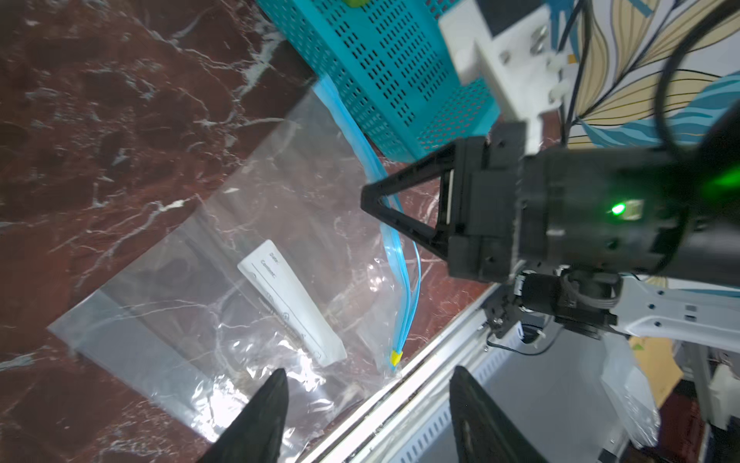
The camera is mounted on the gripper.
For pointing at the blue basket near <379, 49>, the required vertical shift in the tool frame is up.
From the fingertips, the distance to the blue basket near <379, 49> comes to 15.1 inches.
